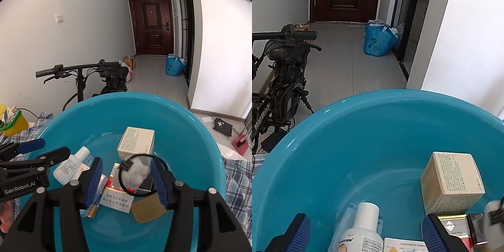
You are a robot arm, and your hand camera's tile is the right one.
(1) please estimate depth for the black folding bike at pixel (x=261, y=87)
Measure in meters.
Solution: 1.52 m.
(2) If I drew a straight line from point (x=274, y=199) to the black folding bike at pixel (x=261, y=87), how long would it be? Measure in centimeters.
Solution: 172 cm.
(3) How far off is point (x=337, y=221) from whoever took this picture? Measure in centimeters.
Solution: 20 cm.
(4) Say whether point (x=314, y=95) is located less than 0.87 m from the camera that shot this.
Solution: Nope.
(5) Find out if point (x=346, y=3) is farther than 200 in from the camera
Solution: Nope.
